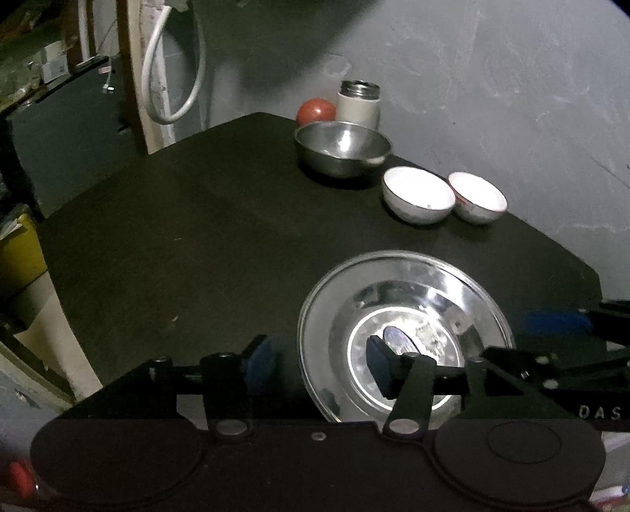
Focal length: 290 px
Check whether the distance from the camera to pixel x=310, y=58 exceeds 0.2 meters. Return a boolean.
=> true
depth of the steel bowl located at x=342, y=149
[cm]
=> 40.8 centimeters
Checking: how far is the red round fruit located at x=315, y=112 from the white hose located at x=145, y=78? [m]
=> 0.358 meters
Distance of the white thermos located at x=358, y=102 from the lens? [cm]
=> 39.0 centimeters
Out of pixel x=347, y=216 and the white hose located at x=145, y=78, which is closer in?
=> pixel x=347, y=216
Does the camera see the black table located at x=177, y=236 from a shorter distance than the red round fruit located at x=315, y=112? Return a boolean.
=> true
